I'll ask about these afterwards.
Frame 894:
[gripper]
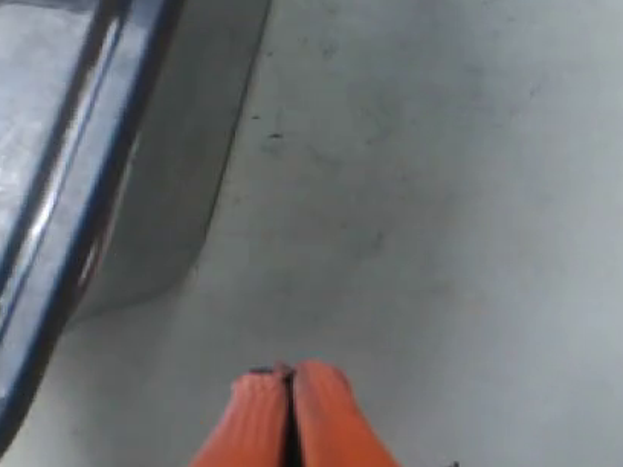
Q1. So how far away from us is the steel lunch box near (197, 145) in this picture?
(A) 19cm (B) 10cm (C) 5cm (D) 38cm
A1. A

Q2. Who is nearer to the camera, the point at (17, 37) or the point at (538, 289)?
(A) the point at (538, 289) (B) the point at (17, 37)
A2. B

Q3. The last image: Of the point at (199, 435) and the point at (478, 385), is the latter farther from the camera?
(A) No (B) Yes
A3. A

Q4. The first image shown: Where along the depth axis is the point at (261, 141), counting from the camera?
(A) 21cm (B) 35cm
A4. A

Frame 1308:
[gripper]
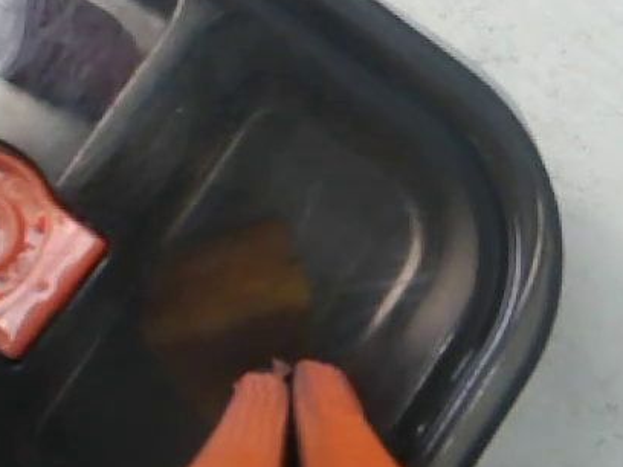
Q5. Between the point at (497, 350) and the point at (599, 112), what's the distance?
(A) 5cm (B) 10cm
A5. B

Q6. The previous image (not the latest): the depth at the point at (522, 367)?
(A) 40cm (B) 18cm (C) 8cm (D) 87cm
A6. B

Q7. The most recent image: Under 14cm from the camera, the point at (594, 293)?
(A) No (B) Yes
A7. A

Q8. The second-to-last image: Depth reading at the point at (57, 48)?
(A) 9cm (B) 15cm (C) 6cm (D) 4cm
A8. B

